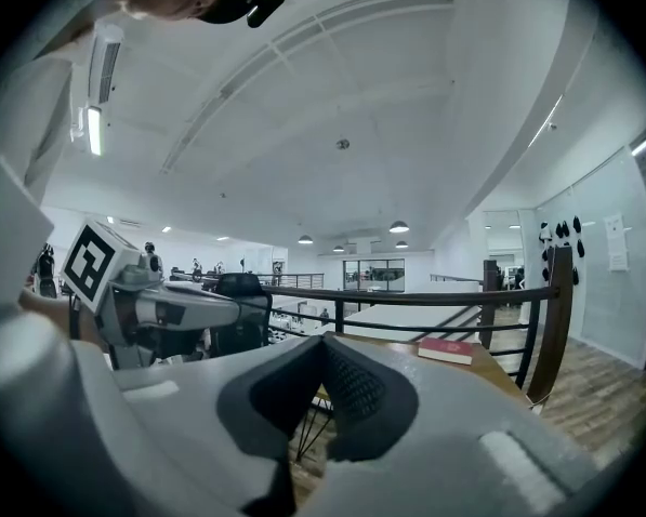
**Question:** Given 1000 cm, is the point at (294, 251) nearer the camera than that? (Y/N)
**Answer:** Y

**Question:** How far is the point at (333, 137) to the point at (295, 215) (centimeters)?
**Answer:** 295.3 cm

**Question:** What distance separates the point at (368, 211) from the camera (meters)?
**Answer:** 4.632 m

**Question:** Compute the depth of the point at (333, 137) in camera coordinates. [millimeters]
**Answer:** 2397 mm

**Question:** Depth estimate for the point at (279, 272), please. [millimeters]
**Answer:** 5898 mm

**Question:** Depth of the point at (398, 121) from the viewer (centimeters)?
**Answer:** 196.4 cm

